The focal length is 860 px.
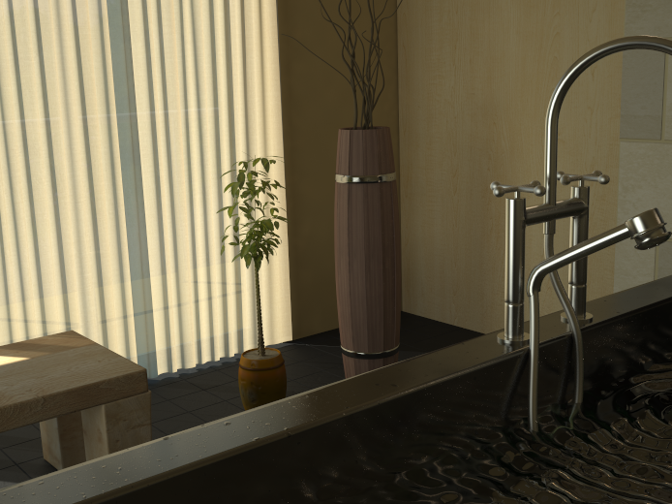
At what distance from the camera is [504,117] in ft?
11.8

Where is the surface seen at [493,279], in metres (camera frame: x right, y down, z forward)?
(0.69, 0.12, 3.77)

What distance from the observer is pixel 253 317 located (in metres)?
3.66

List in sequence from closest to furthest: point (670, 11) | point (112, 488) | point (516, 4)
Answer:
point (112, 488)
point (670, 11)
point (516, 4)

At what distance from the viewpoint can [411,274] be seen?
13.7 ft

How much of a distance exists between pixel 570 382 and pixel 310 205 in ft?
8.22

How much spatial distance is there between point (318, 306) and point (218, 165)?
862 mm

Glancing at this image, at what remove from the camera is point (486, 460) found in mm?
1197

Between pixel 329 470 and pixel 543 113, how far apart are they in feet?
8.60

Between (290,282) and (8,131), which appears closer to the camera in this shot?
(8,131)

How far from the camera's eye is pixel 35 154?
2965 mm

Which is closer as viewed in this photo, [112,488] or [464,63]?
[112,488]

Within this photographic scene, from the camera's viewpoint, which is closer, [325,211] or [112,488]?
[112,488]

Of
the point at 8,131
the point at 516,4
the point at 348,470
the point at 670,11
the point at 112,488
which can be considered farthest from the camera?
the point at 516,4

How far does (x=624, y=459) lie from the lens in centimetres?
118

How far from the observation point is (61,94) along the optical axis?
9.89ft

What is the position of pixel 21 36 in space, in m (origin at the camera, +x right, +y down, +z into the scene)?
(-1.06, -0.72, 2.89)

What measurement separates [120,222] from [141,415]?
1.06 metres

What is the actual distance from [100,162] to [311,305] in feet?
4.01

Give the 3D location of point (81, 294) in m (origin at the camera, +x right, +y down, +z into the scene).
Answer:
(-0.94, 0.16, 3.16)

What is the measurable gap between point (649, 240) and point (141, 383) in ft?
5.07

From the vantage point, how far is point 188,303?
11.3 ft

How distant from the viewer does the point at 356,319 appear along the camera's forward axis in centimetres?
309
